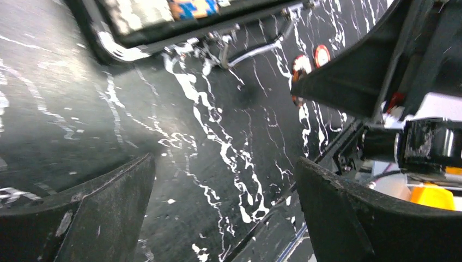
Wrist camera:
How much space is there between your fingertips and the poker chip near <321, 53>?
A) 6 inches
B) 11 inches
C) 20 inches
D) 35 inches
B
